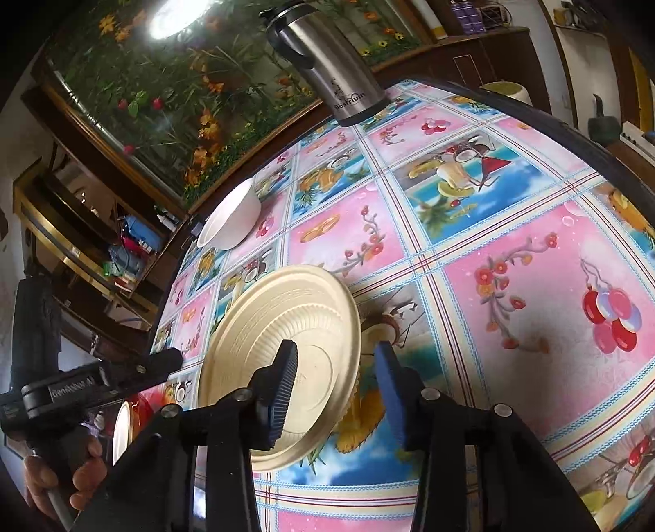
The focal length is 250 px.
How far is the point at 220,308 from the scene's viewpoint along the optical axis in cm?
32.7

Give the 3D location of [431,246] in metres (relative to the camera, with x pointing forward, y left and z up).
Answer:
(0.179, -0.073, 0.026)

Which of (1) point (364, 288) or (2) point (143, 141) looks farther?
(2) point (143, 141)

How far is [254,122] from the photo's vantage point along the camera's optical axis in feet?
3.688

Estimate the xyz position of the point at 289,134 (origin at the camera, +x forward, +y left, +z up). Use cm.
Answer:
(112.4, 22.9, 75.4)

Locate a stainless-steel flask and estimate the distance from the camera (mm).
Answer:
(328, 66), 337 mm

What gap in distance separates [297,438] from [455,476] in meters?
0.130

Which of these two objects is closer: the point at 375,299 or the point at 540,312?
the point at 540,312

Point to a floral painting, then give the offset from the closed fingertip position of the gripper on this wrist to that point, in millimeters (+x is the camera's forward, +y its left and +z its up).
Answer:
(172, 94), offset (736, 878, 1051)

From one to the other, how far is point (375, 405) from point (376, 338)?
0.150 feet

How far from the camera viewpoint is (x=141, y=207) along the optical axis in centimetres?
132.7

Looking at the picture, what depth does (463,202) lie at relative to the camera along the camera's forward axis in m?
0.181

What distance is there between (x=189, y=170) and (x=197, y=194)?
17.3 centimetres

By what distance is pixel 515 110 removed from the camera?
7.53 inches

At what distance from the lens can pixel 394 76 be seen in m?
0.915

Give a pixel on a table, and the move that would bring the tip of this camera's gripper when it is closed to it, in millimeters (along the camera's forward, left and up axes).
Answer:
(512, 254), offset (5, -115, 54)

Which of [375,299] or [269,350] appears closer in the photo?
[375,299]

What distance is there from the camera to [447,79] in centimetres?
33.8

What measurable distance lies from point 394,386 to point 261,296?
14.4cm

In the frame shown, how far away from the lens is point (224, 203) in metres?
0.451
